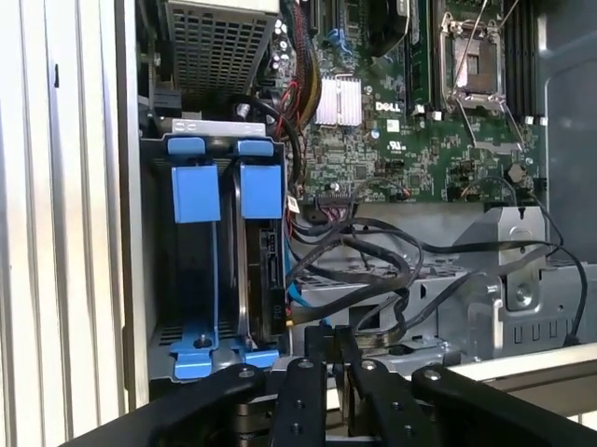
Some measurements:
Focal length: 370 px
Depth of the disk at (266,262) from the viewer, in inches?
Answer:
Looks like 7 inches.
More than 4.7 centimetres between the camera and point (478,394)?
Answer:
yep
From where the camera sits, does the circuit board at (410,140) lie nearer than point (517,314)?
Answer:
nope
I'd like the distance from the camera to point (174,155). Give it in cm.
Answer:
The camera is 17 centimetres from point (174,155).
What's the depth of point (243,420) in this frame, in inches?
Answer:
Looks like 4 inches.
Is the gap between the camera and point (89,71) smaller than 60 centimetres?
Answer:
yep
